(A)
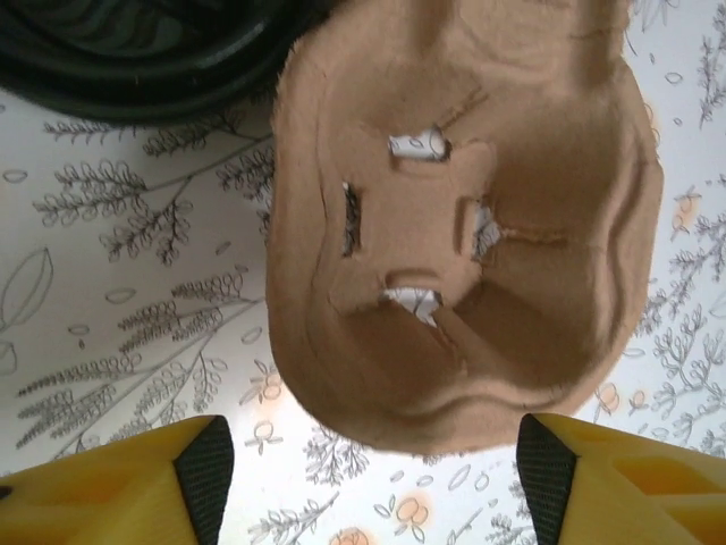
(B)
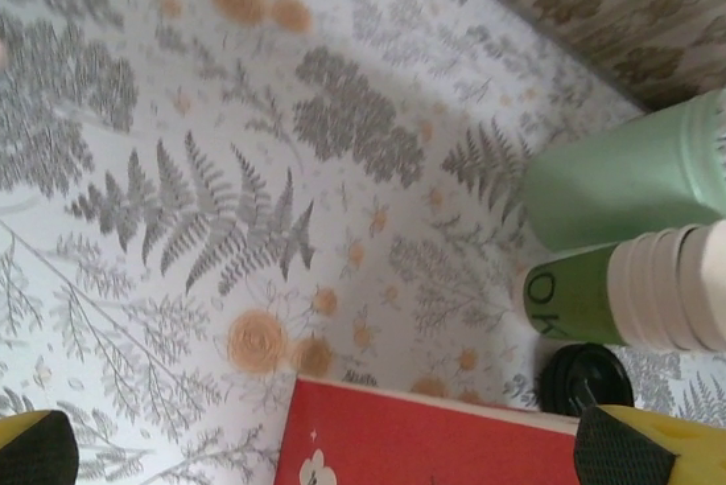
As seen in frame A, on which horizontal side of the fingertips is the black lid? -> left
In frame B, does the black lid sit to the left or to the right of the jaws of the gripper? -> right
